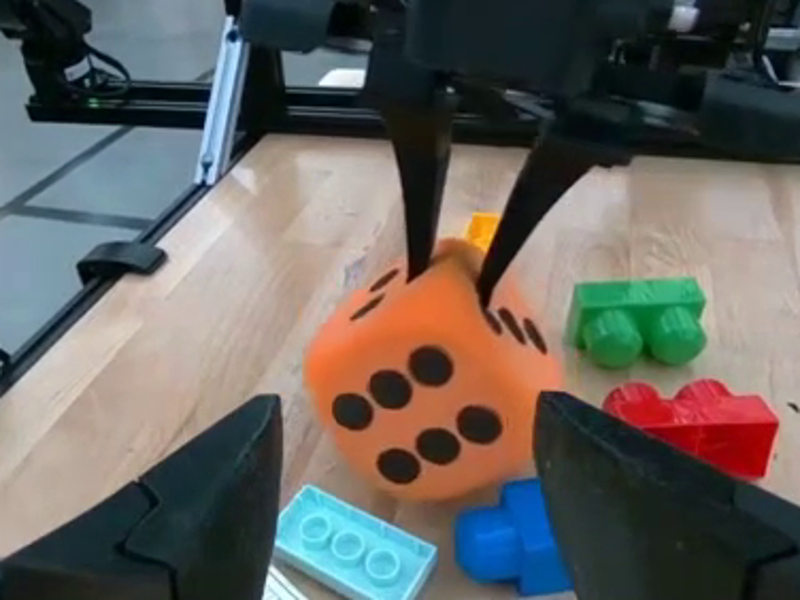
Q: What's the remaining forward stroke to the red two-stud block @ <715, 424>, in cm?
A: About 15.0cm along the axis.
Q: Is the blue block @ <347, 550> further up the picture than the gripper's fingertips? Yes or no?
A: No.
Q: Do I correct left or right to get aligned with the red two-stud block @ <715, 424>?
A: Right!
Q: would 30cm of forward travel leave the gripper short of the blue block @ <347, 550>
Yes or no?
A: no
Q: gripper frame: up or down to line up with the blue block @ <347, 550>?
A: It's down in the gripper's frame.
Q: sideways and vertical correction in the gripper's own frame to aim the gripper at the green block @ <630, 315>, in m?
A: You'd move 0.138m to the right and 0.075m down.
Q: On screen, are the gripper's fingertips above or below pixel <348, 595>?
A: In the image, the gripper's fingertips are above pixel <348, 595>.
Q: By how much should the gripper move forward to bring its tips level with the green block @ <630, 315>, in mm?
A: Around 231mm to go.
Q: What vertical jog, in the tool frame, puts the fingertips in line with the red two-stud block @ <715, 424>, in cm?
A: It's 9.1cm down.
